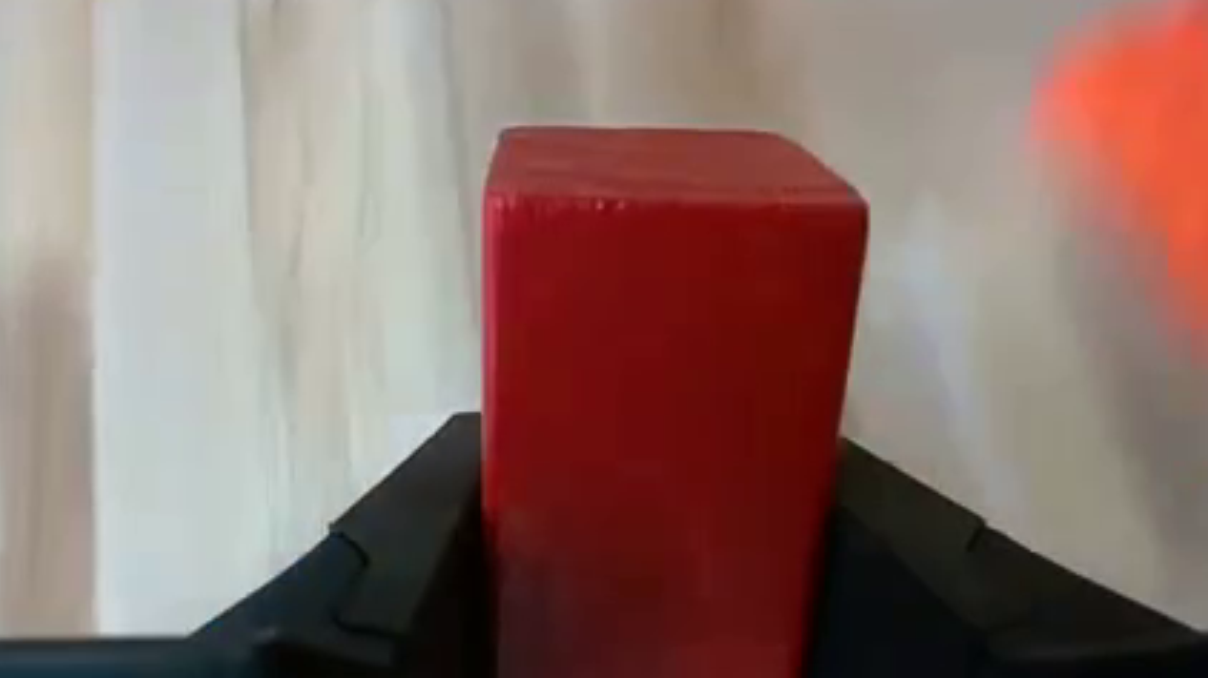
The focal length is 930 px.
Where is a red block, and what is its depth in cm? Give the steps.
Pixel: (671, 236)
Opposite edges: (485, 457), (831, 464)
Apparent size = sqrt((831 - 485)^2 + (464 - 457)^2) = 346 px
Physical size ≈ 2.9 cm
Depth = focal length * physical size / apparent size = 930 * 2.9 / 346 = 7.8 cm
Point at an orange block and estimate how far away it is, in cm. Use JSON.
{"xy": [1186, 118], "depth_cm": 18.6}
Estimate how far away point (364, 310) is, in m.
0.22
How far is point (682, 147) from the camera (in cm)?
9.1
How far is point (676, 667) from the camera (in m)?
0.09
